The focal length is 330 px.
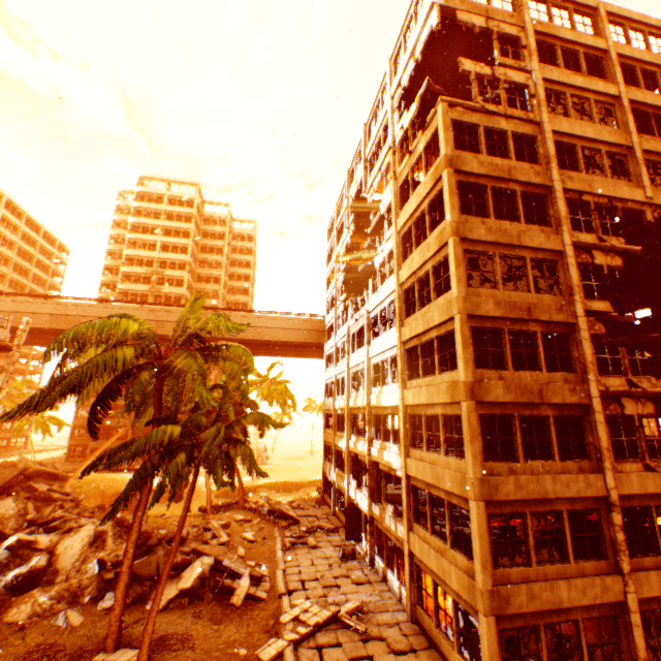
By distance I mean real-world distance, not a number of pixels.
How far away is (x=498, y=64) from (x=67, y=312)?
41.2 metres

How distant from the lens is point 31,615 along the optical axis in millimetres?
13078

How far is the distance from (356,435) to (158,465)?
15.4 metres

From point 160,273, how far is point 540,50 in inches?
2132

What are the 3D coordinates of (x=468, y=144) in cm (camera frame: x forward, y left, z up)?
(1600, -668, 902)

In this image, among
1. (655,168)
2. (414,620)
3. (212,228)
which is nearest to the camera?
(414,620)

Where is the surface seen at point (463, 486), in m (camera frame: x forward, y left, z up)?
(10.71, -4.30, -5.07)

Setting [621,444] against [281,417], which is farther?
[281,417]

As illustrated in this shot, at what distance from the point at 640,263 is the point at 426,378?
1913cm

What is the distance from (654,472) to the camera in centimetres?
1170

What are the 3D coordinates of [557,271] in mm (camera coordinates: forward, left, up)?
(13211, -9062, 2374)

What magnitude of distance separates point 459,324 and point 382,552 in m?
14.5

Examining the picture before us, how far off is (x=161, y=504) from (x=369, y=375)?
2988 centimetres

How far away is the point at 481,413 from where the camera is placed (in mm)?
11031

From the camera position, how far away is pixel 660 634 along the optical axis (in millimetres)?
10555

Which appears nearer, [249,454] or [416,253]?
[249,454]

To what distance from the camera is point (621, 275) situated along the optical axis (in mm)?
23375

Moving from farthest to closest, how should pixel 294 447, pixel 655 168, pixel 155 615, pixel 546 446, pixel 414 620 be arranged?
pixel 294 447 > pixel 546 446 > pixel 655 168 > pixel 414 620 > pixel 155 615

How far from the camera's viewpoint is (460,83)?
19234 mm

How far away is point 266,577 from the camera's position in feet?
55.5

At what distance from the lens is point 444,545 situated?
11.8m

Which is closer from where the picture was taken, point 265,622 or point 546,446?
point 265,622

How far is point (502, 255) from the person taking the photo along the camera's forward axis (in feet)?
42.1
